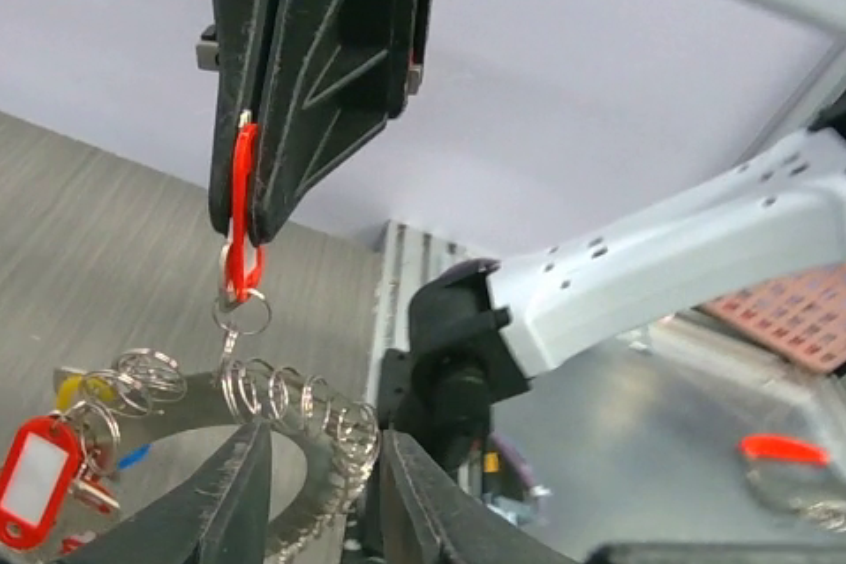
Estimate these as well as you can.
Width across the red-tagged key seen at (x=39, y=472), please.
[A] 0.023 metres
[B] 0.011 metres
Answer:
A
Please tell me the depth of the red-tagged key seen at (x=39, y=472) as seen from the camera.
[A] 0.219 metres
[B] 0.151 metres
Answer:
A
